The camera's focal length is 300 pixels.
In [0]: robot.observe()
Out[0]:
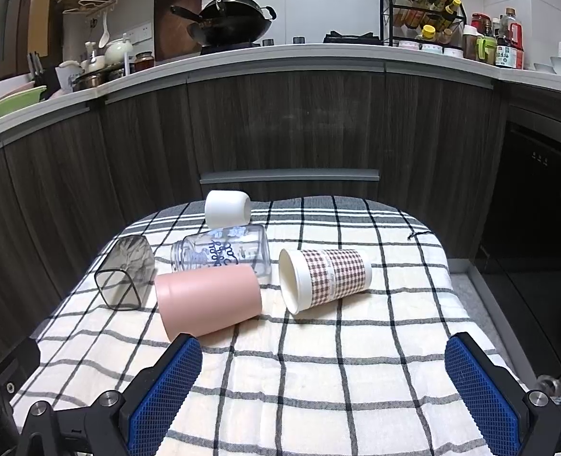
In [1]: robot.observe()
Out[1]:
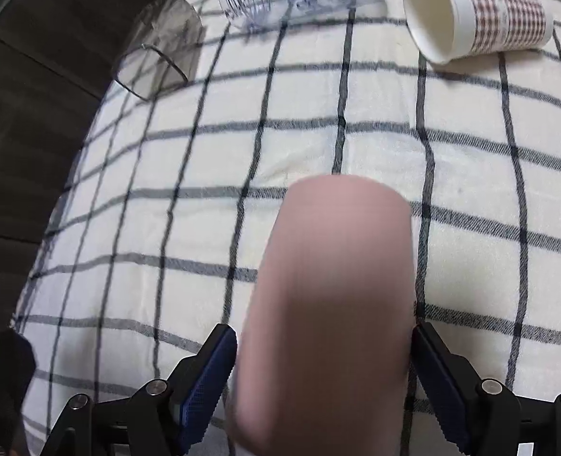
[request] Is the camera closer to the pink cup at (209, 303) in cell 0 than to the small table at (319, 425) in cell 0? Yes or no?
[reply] no
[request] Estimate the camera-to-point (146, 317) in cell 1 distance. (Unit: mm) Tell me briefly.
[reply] Estimated at 201 millimetres.
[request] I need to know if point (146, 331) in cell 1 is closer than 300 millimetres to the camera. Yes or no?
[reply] yes
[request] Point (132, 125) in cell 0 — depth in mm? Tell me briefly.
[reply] The depth is 901 millimetres.
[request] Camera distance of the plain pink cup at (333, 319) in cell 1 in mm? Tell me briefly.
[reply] Looks like 89 millimetres.
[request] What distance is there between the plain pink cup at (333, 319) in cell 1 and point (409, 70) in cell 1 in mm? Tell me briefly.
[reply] Straight line: 172 millimetres.
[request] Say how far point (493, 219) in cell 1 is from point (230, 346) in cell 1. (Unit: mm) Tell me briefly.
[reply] Close to 146 millimetres.
